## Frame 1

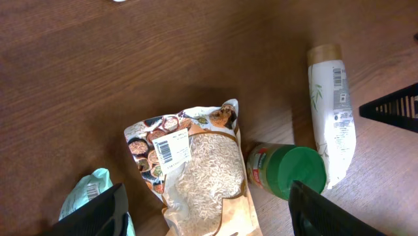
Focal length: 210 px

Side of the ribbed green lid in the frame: right.
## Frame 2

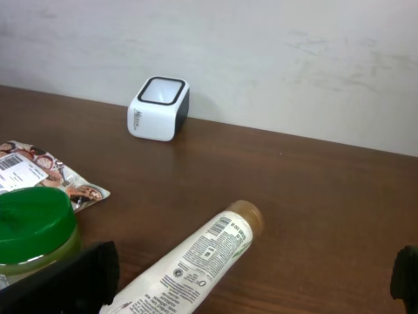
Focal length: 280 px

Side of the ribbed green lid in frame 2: left.
